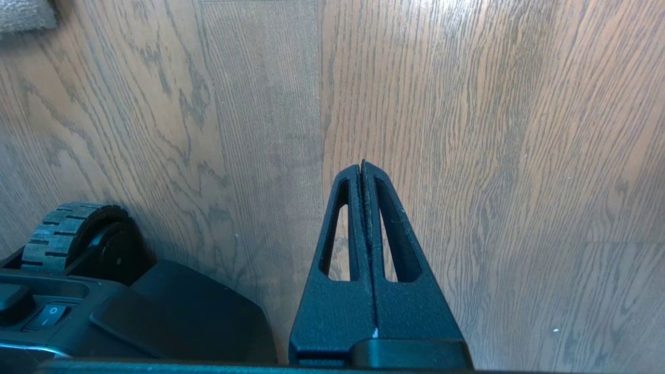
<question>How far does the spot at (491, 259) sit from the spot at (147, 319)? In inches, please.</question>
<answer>17.9</answer>
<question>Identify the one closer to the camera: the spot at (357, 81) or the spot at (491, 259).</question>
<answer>spot at (357, 81)</answer>
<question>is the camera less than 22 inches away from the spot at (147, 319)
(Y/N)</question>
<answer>Y.</answer>
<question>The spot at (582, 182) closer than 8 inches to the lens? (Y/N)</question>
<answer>N.</answer>
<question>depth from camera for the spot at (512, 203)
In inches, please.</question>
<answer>17.7</answer>
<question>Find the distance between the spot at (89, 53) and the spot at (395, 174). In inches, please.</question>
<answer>15.6</answer>
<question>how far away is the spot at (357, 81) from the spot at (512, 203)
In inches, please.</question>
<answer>10.7</answer>
